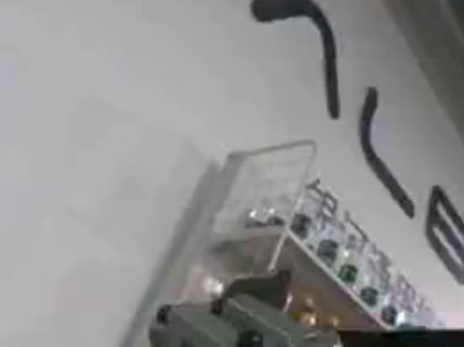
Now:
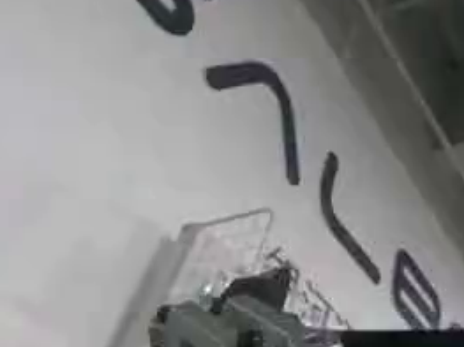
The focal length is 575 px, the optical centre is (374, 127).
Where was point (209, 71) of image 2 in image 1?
[255, 3]
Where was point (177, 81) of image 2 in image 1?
[224, 13]
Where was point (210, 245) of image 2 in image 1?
[255, 174]
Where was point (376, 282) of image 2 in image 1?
[411, 216]
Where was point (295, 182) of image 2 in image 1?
[335, 116]
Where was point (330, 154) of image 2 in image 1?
[371, 89]
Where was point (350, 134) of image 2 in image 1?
[390, 70]
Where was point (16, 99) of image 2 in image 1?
[74, 26]
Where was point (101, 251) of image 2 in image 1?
[154, 173]
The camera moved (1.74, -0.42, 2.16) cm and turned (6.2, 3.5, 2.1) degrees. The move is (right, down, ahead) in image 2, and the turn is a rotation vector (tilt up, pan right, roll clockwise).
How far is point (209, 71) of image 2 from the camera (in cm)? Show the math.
Same point in image 1: (255, 3)
Lens distortion: small
Without the rotation = (255, 3) rotated by (-6.2, -3.5, -2.1) degrees = (217, 71)
Shift in x = 217 - 209 = 8 px, too small to triangulate
Depth by eye ≈ 175.9 cm
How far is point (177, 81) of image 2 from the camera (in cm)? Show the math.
Same point in image 1: (224, 13)
Lens distortion: small
Without the rotation = (224, 13) rotated by (-6.2, -3.5, -2.1) degrees = (185, 81)
Shift in x = 185 - 177 = 8 px, too small to triangulate
Depth by eye ≈ 163.8 cm
